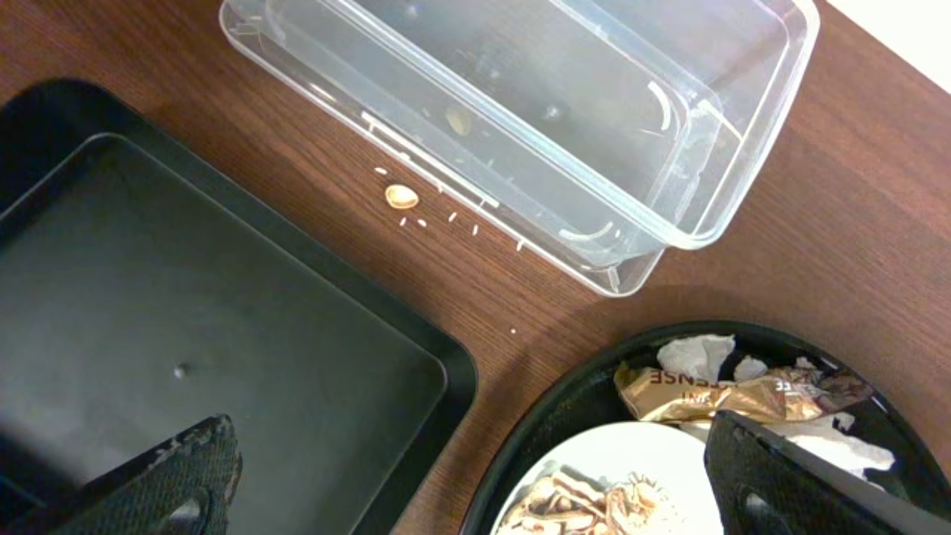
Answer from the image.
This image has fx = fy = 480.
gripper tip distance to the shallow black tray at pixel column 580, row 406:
22.0 cm
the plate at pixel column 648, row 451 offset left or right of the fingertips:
10.2 cm right
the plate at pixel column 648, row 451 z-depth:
28.4 cm
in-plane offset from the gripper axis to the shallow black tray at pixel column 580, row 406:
6.4 cm right; 13.6 cm down
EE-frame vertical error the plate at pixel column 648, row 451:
15.0 cm down
